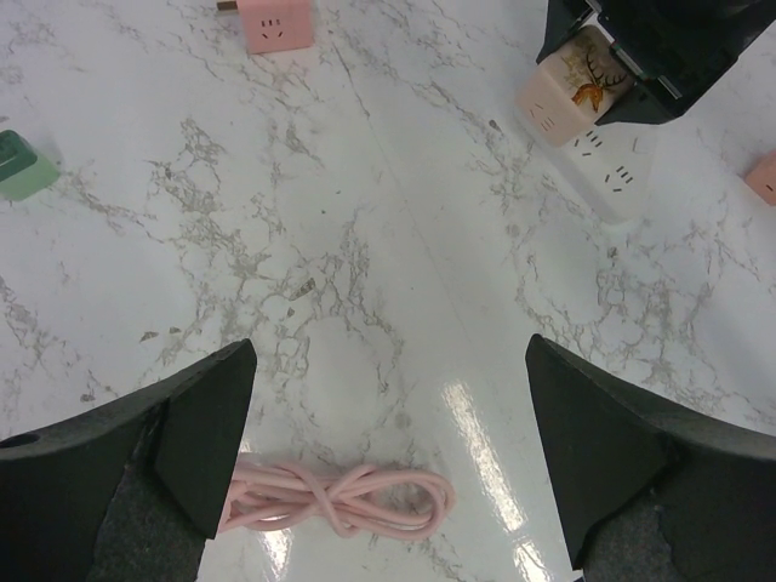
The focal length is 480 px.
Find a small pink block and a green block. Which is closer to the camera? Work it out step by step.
Small pink block: at (279, 24), depth ~ 41.1 cm
Green block: at (28, 172), depth ~ 36.5 cm
Compare the depths: 36.5 < 41.1
Closer: green block
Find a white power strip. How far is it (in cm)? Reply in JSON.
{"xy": [604, 163], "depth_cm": 42.0}
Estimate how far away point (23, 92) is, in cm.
40.6
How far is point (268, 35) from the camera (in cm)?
41.9
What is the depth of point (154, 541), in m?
0.088
